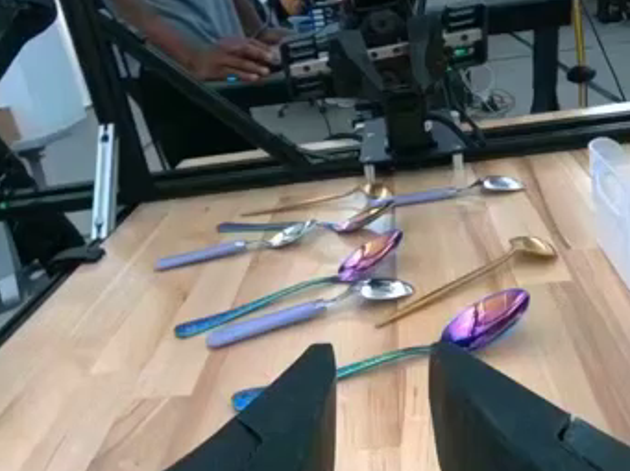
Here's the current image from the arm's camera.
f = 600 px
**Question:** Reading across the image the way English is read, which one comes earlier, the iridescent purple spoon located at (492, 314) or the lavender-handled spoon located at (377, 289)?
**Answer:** The lavender-handled spoon.

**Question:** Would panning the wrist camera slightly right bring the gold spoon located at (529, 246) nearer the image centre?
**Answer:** Yes.

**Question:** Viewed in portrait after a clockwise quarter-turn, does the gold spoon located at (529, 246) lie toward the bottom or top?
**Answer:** Bottom.

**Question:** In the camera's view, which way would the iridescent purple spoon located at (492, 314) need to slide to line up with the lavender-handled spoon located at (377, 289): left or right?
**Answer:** Left.

